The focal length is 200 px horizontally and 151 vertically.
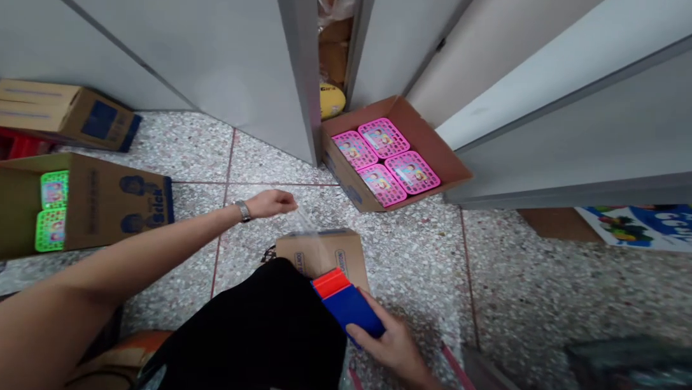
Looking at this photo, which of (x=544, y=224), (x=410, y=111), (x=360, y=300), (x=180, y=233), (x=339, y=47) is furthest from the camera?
(x=544, y=224)

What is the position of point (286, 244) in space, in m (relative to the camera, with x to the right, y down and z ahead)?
(-0.215, 0.231, 0.700)

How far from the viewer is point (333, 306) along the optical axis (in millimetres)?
335

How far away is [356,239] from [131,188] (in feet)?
3.18

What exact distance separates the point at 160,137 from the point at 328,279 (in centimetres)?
135.4

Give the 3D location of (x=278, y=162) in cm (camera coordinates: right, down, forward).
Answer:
(-37.0, -23.3, 103.5)

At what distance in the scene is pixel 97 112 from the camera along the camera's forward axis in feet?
2.40

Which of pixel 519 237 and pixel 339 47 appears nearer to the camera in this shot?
pixel 339 47

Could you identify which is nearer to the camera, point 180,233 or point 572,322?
point 180,233

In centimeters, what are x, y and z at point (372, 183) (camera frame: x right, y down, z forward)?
(9.2, -6.0, 76.1)

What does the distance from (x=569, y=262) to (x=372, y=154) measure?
1.22 m

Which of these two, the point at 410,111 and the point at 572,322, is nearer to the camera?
the point at 410,111

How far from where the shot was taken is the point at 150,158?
3.198 feet

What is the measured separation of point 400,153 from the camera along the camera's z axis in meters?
0.79

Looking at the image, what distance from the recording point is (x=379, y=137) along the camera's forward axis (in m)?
0.80

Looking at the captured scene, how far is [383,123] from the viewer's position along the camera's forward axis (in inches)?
31.45

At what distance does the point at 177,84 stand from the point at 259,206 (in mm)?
1192

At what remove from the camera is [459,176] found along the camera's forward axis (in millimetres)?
708

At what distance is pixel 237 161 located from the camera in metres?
1.02

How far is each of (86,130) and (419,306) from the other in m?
1.89

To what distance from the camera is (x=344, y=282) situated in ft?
1.14

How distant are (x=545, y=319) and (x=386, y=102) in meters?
1.46

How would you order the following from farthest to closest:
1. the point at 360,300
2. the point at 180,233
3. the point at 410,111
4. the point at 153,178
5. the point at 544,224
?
the point at 544,224 → the point at 153,178 → the point at 410,111 → the point at 360,300 → the point at 180,233
